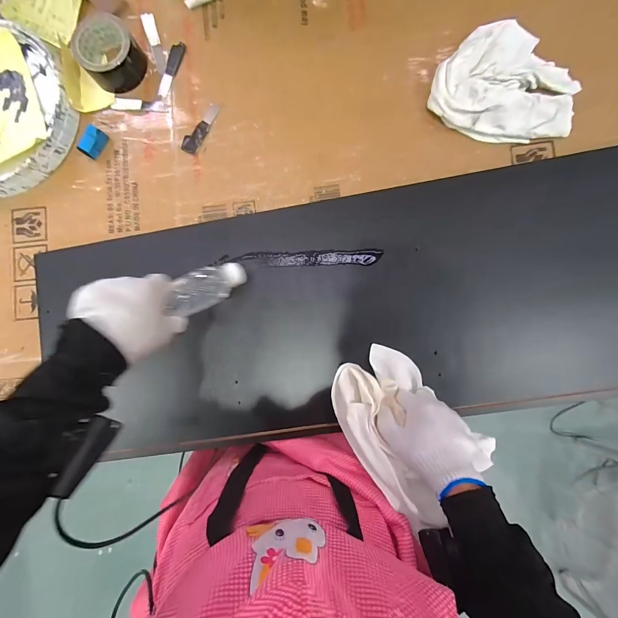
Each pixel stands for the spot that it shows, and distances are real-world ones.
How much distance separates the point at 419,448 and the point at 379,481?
70 millimetres

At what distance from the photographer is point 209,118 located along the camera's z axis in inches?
20.60

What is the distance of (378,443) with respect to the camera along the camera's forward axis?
40.4cm

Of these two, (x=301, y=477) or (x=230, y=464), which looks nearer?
(x=301, y=477)

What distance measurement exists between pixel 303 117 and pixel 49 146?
421 mm

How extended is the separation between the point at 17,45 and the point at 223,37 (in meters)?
0.340

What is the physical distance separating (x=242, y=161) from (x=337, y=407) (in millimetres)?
424

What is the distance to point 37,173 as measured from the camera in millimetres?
522

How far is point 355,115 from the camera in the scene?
51.0cm

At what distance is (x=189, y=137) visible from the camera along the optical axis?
1.719ft

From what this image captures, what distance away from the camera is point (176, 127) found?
0.527 m

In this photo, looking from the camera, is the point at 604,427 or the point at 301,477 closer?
the point at 301,477

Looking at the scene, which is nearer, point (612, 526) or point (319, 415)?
point (319, 415)

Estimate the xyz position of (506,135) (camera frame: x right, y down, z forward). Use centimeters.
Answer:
(29.8, -26.1, 46.8)

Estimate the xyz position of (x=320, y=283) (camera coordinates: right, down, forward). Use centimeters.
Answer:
(1.8, -4.0, 48.4)

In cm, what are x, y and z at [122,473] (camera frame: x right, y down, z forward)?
(-78.6, 69.5, 130.9)

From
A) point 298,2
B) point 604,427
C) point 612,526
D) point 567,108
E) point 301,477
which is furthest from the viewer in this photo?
point 604,427

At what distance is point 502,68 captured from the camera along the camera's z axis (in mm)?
461

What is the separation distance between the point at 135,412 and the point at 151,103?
524 millimetres

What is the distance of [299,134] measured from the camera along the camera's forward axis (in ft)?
1.699

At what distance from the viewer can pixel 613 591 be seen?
0.986 metres

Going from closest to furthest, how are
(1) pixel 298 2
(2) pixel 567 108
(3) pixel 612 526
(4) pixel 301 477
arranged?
1. (4) pixel 301 477
2. (2) pixel 567 108
3. (1) pixel 298 2
4. (3) pixel 612 526

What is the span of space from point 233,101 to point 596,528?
1590 millimetres
